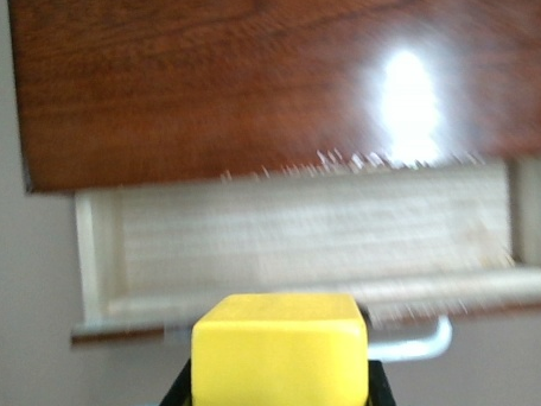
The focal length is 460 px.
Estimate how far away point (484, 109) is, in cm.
26.4
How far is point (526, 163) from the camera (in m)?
0.339
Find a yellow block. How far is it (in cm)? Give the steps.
Position in the image: (280, 361)
Opposite edges: (193, 395), (367, 393)
Size in pixels = sqrt((367 - 193)^2 + (395 - 393)^2) = 174 px
Physical size ≈ 4.8 cm
Distance from the camera = focal length * physical size / size in pixels = 460 * 4.8 / 174 = 12.7 cm
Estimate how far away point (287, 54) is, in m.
0.258
